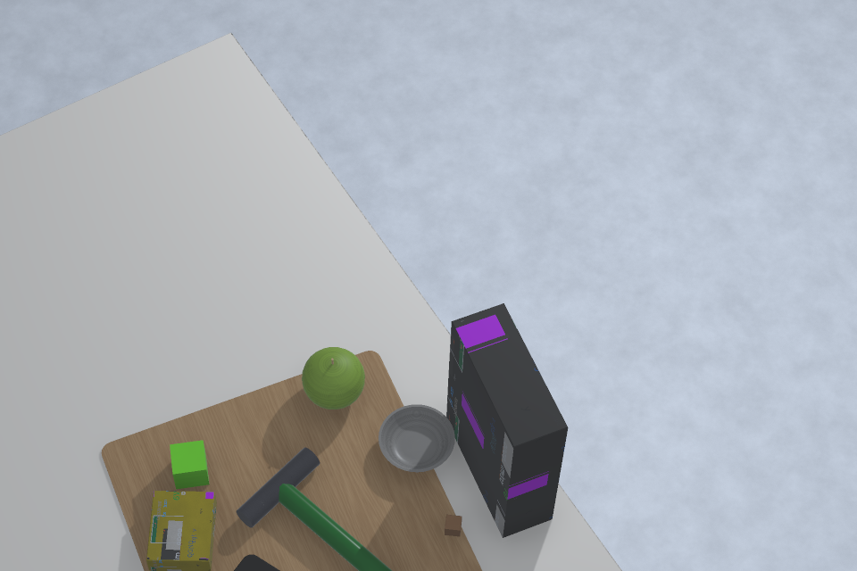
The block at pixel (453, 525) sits 2.05 m from the camera.
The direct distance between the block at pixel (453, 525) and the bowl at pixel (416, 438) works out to 0.13 m.
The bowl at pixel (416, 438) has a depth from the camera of 2.12 m.
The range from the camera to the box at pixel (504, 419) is 1.89 m.
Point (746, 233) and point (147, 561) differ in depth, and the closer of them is point (147, 561).
